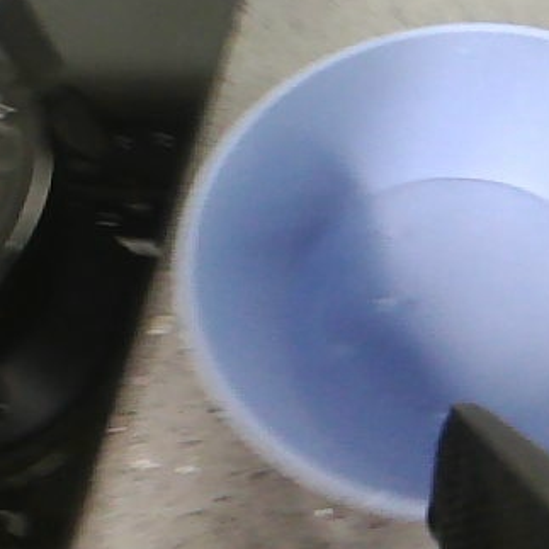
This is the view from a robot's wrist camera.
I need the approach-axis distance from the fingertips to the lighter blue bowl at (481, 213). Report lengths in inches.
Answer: Around 6.6 inches
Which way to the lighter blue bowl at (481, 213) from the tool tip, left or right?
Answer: Right
